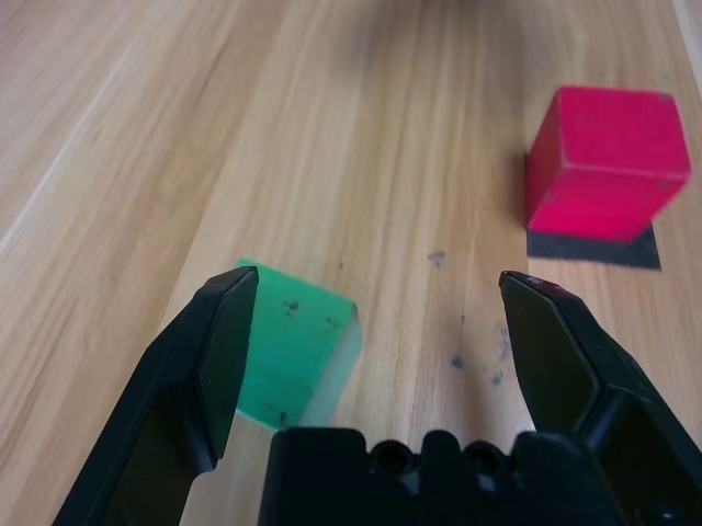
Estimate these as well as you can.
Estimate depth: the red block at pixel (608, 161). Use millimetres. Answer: 138 millimetres
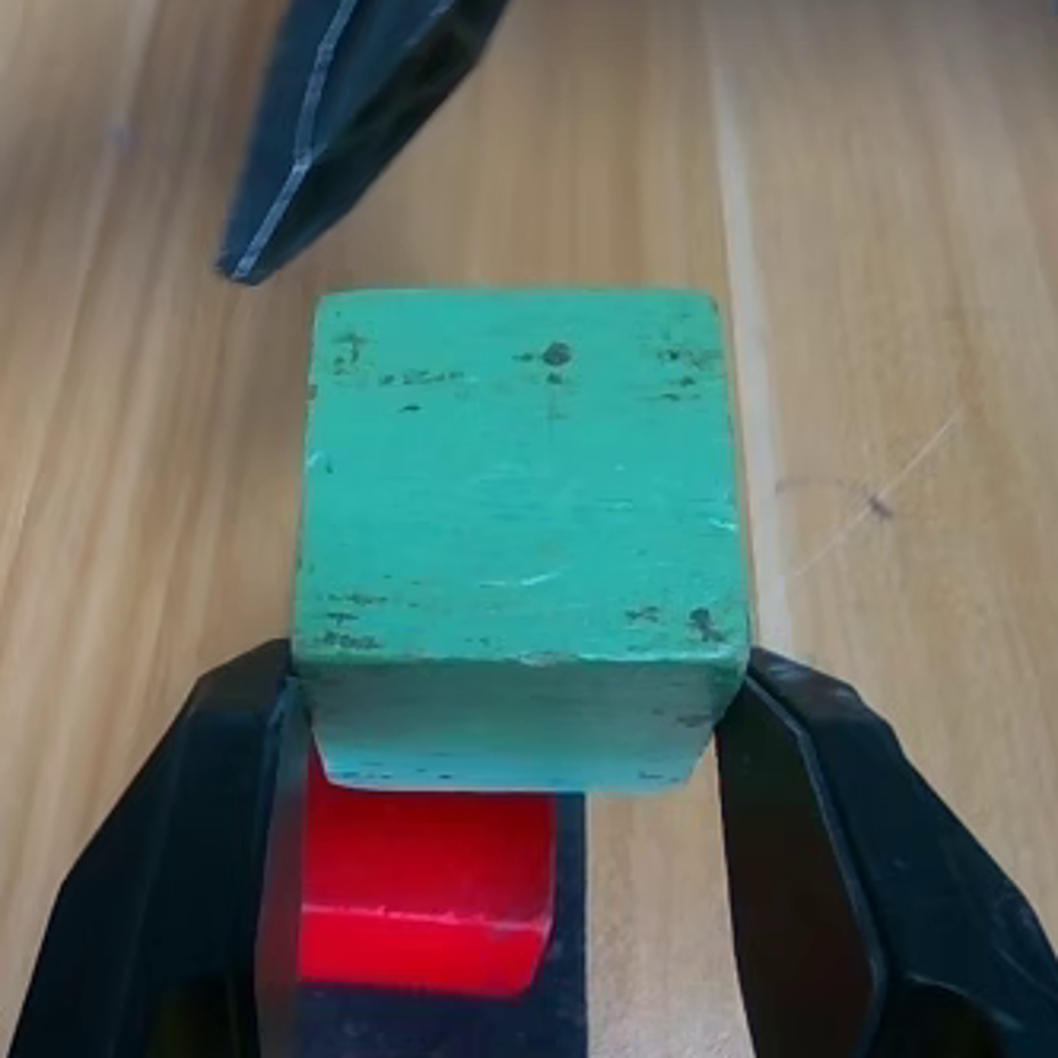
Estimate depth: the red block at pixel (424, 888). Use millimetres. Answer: 162 millimetres
